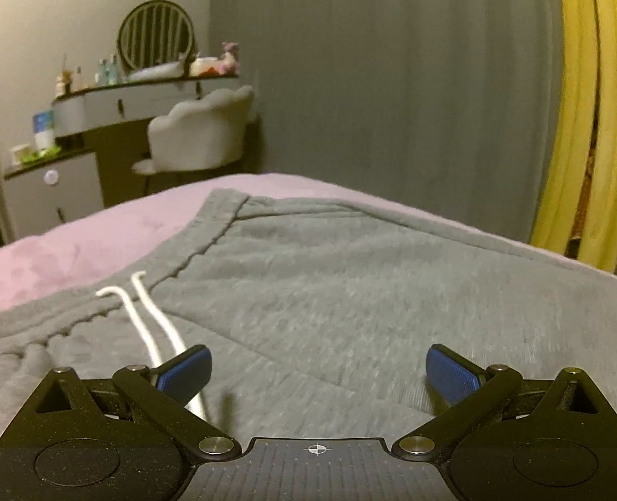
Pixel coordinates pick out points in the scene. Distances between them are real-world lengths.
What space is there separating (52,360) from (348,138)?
4.260 feet

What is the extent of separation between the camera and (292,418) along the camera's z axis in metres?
0.139

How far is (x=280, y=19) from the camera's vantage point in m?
1.309

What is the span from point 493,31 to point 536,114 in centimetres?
29.6

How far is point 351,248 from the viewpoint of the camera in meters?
0.284

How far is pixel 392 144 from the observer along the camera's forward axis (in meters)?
1.187

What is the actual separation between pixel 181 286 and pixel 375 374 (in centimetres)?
15.6

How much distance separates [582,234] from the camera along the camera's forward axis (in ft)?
2.405

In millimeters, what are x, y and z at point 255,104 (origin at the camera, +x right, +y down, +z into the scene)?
(-270, -742, 1612)

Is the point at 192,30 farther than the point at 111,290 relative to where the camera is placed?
Yes

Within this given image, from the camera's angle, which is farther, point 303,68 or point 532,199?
point 303,68

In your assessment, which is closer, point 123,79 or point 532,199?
point 532,199

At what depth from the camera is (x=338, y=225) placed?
0.330m

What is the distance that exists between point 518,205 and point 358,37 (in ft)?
2.746

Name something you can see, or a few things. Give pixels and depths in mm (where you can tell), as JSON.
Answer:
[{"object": "white chair", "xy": [201, 132], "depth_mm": 1325}, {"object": "pink bedspread", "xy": [65, 255]}, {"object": "yellow strip", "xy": [616, 116]}, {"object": "vanity desk", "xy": [133, 101], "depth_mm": 1281}]

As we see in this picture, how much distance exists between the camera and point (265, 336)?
194 millimetres

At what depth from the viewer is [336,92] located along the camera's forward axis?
126.6 cm

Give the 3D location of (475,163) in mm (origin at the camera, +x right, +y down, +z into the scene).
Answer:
(542, -291, 998)
